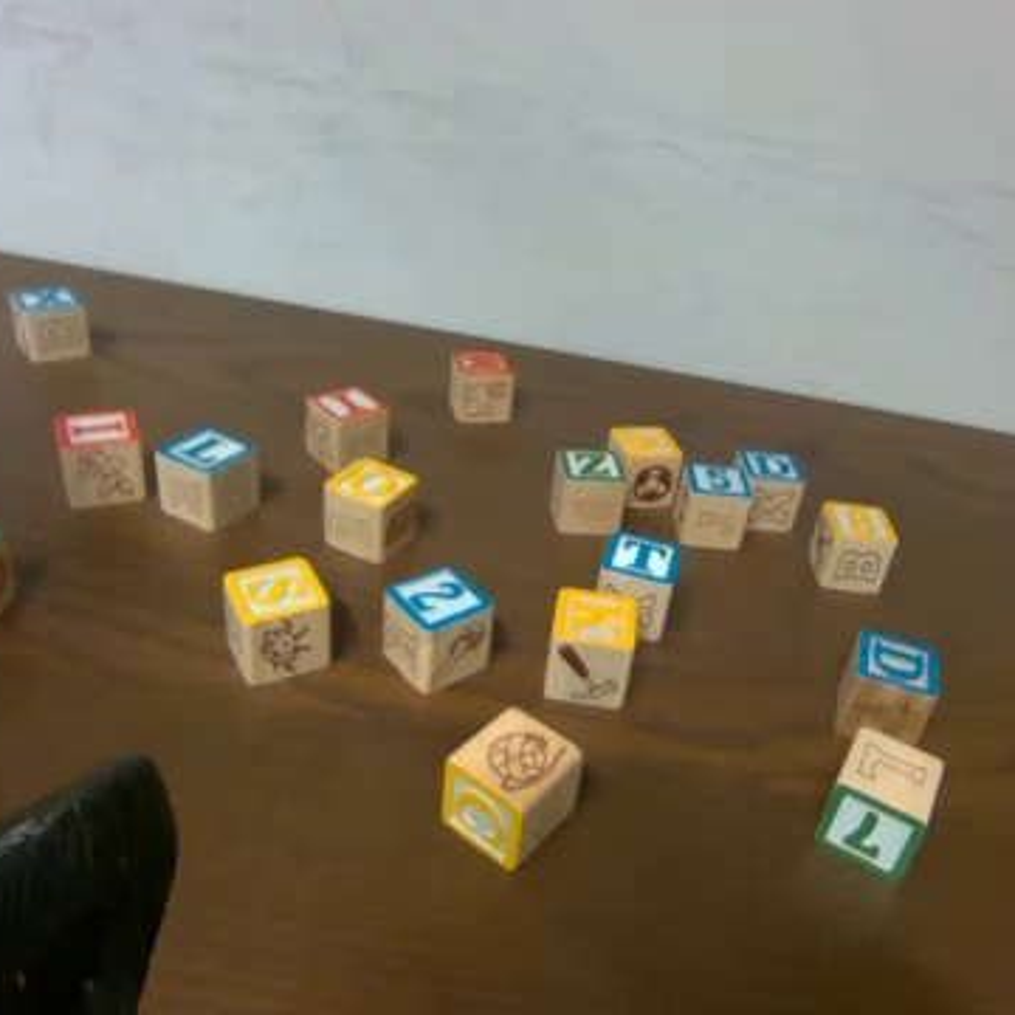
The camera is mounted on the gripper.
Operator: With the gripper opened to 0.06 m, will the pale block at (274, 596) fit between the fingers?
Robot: Yes
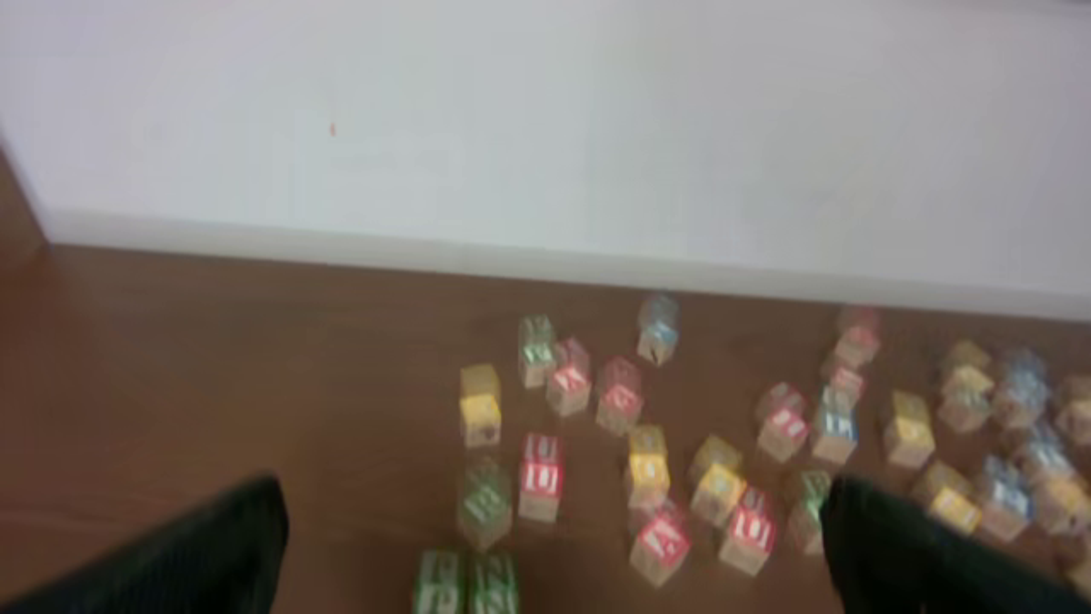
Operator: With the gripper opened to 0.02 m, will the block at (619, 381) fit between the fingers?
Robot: No
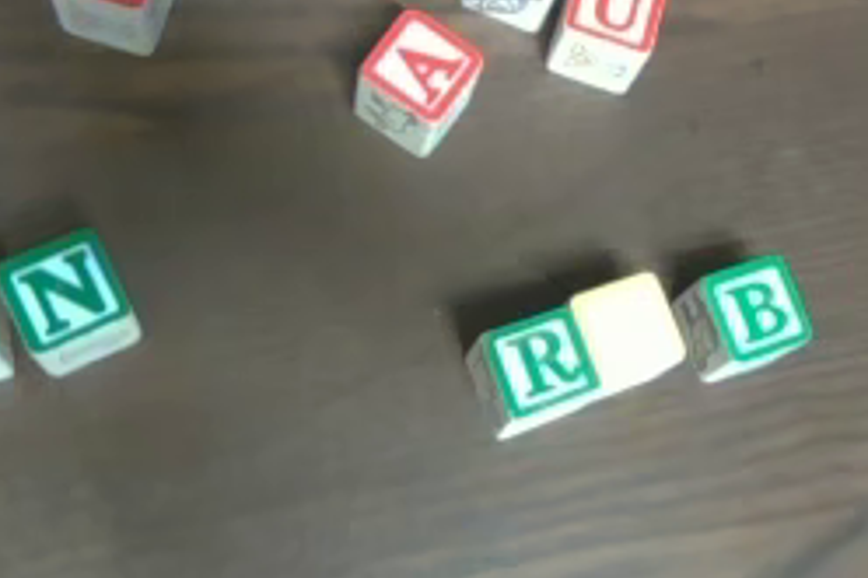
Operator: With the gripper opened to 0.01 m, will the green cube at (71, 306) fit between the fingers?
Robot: No
